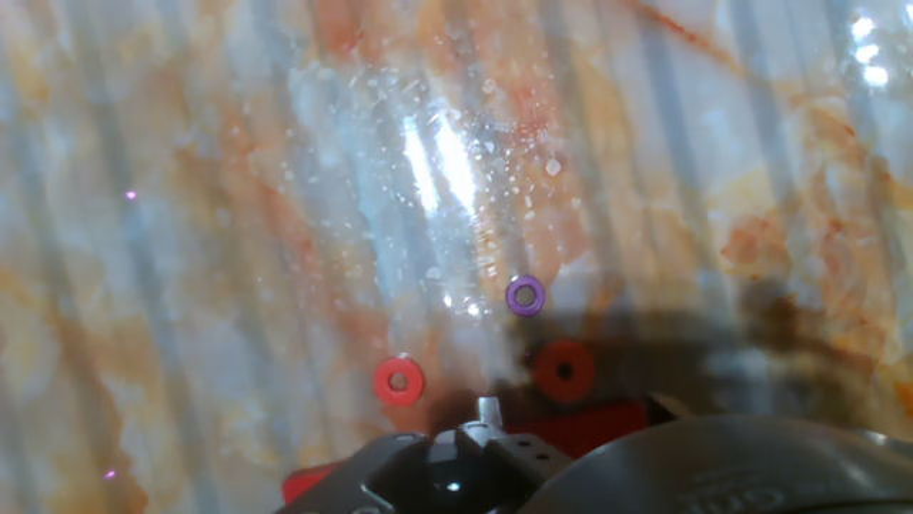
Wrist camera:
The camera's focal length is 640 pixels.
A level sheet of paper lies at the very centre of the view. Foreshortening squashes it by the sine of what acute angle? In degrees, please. 87
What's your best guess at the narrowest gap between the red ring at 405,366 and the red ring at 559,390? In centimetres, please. 5.6
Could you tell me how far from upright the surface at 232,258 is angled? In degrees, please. 90
